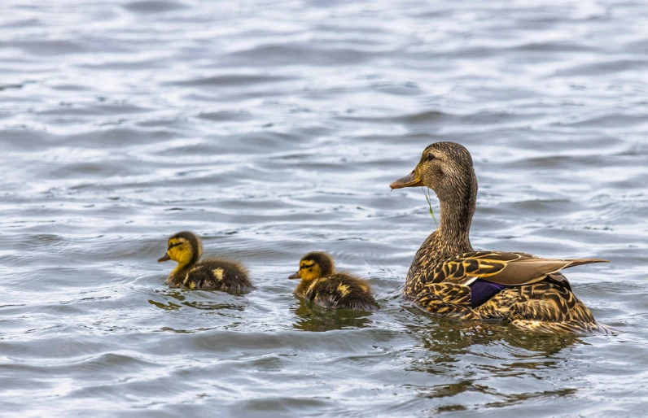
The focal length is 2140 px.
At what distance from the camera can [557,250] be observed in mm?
18625

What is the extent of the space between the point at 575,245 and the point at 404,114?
9991mm

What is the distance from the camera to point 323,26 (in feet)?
128

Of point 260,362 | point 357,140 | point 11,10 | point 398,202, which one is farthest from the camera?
point 11,10

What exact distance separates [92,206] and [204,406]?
9.42 metres

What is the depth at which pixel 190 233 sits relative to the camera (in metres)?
17.0

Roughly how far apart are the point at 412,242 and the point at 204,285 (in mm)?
3587

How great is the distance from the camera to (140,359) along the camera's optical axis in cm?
1277

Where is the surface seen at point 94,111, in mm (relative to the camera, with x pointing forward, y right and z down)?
(28359, -3043, -1298)

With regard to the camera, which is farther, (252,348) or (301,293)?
(301,293)

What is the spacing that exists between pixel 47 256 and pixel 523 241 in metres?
4.35

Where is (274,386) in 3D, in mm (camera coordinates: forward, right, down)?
(12023, -276, 998)

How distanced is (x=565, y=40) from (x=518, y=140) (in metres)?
10.9

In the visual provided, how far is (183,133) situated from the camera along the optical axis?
26.6m

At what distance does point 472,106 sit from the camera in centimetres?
2933

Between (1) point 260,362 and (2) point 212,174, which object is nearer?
(1) point 260,362

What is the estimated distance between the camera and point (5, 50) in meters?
34.7

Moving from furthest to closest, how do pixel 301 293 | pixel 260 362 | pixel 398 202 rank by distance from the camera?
pixel 398 202
pixel 301 293
pixel 260 362

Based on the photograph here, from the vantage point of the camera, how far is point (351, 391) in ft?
39.1

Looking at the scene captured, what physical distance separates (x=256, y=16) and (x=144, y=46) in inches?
192

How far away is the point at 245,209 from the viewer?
2108 centimetres

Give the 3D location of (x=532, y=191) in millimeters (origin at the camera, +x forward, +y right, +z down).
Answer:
(22312, 2174, -182)

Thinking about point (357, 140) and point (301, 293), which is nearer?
point (301, 293)
